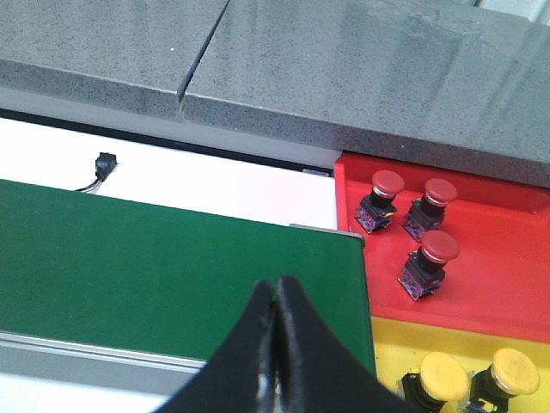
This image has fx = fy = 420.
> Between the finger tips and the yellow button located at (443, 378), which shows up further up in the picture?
The finger tips.
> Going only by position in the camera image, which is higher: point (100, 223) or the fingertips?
Point (100, 223).
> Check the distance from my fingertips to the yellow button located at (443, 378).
26.9 centimeters.
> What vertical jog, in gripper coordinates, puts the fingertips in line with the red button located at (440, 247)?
Down: 12.6 centimeters.
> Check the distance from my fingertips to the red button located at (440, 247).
35.2 centimeters.
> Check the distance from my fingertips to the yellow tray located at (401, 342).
34.9 centimeters.
